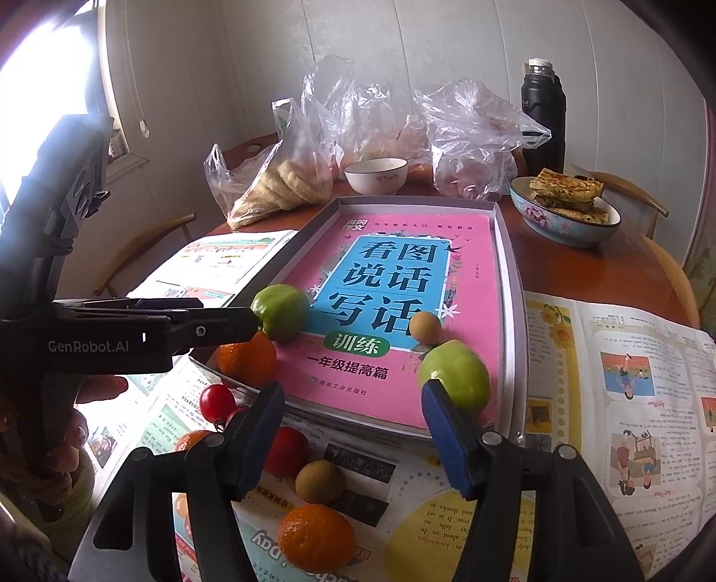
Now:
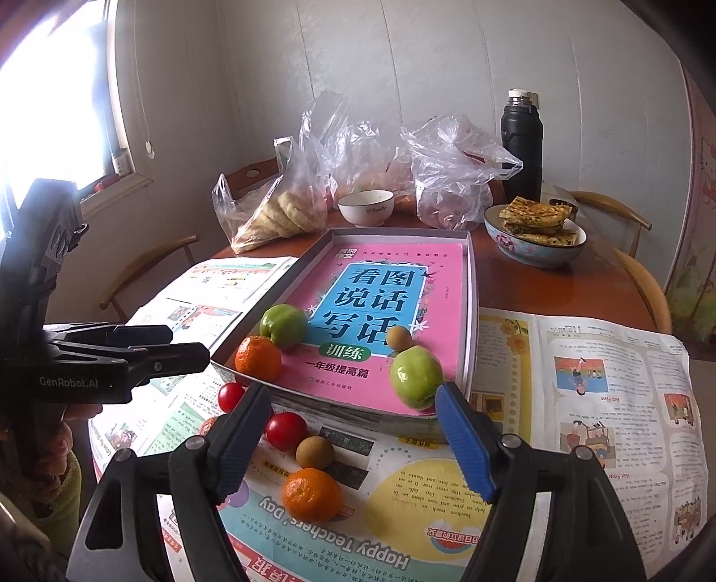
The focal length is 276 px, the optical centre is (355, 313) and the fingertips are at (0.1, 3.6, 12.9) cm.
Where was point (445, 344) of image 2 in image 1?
[482, 334]
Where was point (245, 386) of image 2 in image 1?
[233, 387]
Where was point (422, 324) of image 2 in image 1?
[452, 309]
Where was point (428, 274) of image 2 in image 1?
[453, 249]
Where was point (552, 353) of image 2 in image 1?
[598, 348]
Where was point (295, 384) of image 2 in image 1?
[294, 387]
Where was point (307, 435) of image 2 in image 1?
[309, 458]
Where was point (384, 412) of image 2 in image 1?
[408, 426]
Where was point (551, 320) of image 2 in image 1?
[592, 308]
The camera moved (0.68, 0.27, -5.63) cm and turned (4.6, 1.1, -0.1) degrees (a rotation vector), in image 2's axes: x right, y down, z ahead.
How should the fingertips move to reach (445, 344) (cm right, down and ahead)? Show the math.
Match in image 1: (482, 334)
Lens distortion: too large to triangulate
Depth by eye ≈ 24.7 cm
Right of the camera ≈ 8.5 cm
Down from the camera ≈ 2.9 cm
Offset = (right, down, depth) - fingertips = (8.5, 2.9, 24.7) - (0.1, 3.6, 12.9) = (8.4, -0.7, 11.8) cm
If I closed now, would that point be between the fingertips? no
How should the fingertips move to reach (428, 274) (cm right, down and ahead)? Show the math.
Match in image 1: (453, 249)
Lens distortion: too large to triangulate
Depth by eye ≈ 34.6 cm
Right of the camera ≈ 9.6 cm
Down from the camera ≈ -5.0 cm
Offset = (right, down, depth) - fingertips = (9.6, -5.0, 34.6) - (0.1, 3.6, 12.9) = (9.5, -8.6, 21.7) cm
If I closed now, would that point be between the fingertips? no
